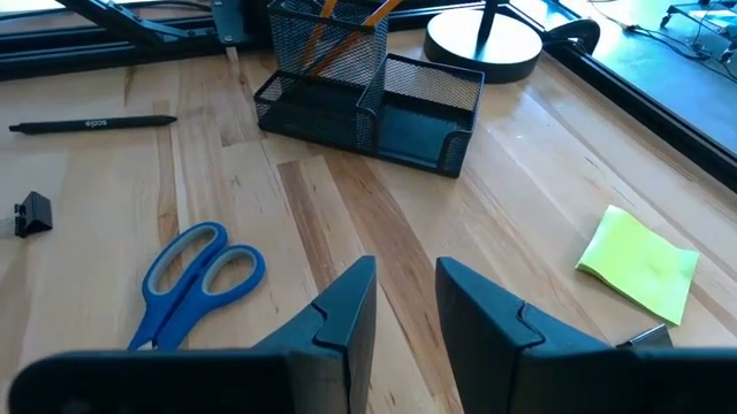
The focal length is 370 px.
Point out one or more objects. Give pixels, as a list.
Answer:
- black mesh organizer (367,102)

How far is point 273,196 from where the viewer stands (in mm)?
324

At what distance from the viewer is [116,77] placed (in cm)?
42.4

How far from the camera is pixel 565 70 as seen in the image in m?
0.501

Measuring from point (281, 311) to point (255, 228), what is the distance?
7.7cm

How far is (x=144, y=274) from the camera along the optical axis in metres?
0.268

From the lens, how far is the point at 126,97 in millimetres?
401

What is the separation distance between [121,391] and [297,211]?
0.284 m

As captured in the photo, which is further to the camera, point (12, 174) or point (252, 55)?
point (252, 55)

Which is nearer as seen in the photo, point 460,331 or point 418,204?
point 460,331

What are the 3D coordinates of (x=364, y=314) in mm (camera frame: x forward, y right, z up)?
(74, -2, -21)

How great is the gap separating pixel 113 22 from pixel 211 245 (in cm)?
31.3

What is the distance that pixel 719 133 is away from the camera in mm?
1956

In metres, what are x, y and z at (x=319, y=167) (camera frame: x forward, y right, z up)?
(0.350, -0.053, 0.037)

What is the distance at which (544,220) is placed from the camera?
0.326 metres

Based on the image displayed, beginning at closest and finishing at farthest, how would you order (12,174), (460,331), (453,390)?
1. (460,331)
2. (453,390)
3. (12,174)

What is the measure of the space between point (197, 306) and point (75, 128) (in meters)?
0.253

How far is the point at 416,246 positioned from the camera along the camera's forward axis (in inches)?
11.77
